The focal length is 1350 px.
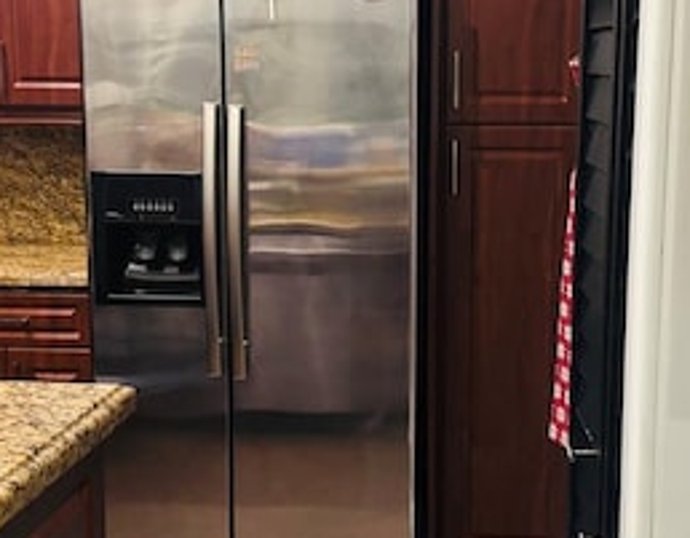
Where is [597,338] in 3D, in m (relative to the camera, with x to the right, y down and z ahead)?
(0.36, 0.10, 1.91)

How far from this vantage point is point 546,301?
12.1 feet

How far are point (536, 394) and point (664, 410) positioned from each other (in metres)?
2.61

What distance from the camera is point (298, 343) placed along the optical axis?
3.61 m

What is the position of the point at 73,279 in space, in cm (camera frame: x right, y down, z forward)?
(-75, 3, 378)

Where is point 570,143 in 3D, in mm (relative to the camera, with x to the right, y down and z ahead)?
(605, -336, 3599)

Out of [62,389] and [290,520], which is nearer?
[62,389]

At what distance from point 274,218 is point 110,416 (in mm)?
1848

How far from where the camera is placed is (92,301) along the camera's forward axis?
12.2ft

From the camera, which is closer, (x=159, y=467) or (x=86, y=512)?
(x=86, y=512)

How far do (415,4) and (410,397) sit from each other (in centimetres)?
103

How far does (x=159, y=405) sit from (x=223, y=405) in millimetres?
182

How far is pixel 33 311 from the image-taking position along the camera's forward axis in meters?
3.83

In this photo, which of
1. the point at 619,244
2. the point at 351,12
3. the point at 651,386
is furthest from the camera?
the point at 351,12

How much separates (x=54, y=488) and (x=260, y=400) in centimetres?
203

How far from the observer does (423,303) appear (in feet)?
11.9

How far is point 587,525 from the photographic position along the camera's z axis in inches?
80.0

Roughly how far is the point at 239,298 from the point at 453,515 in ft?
2.90

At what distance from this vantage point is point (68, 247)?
4381 millimetres

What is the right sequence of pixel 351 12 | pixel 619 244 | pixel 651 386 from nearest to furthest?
1. pixel 651 386
2. pixel 619 244
3. pixel 351 12

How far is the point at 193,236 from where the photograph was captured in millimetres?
3649

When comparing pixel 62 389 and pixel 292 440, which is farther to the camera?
pixel 292 440

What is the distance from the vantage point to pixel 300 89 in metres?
3.48
